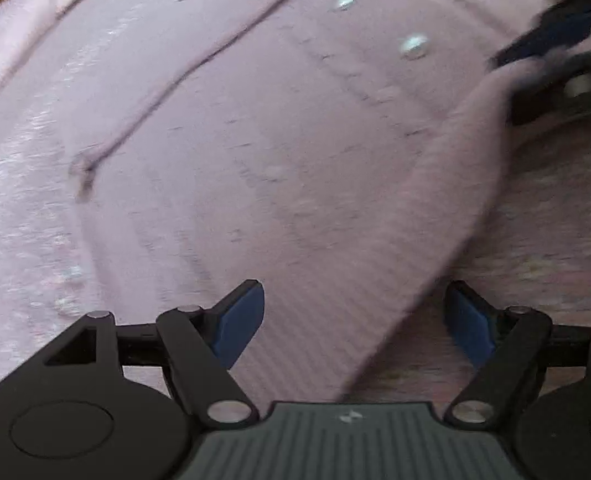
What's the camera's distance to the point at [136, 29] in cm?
40.1 cm.
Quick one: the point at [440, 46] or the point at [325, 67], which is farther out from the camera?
The point at [325, 67].
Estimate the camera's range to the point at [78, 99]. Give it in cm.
37.7 cm.
